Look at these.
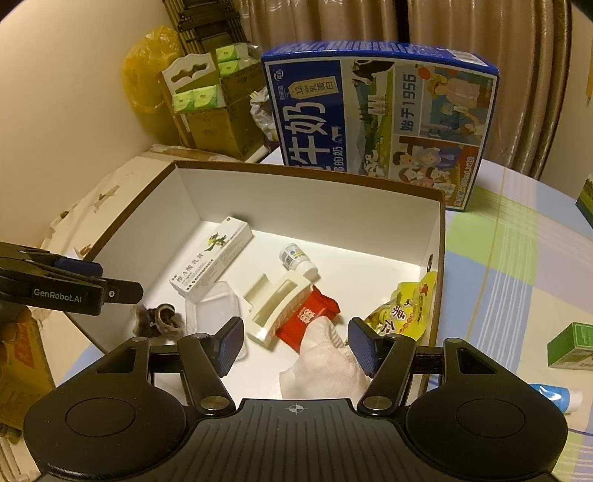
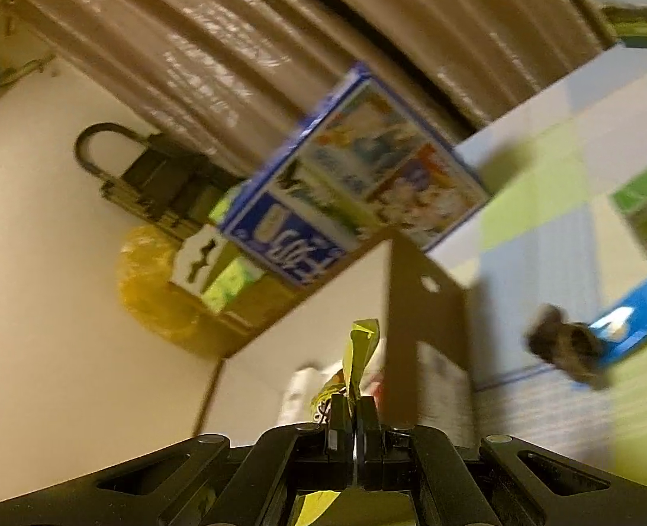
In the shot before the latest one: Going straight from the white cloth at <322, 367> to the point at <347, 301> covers 4.2in.
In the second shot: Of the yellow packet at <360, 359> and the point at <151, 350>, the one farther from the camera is the point at <151, 350>.
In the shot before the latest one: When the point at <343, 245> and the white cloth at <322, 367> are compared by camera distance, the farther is the point at <343, 245>.
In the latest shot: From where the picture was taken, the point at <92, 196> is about 72.0in away.
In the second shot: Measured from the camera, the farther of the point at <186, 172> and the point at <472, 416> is the point at <186, 172>.
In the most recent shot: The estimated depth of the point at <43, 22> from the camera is 64.8in.
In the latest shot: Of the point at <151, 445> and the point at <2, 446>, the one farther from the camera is the point at <151, 445>.
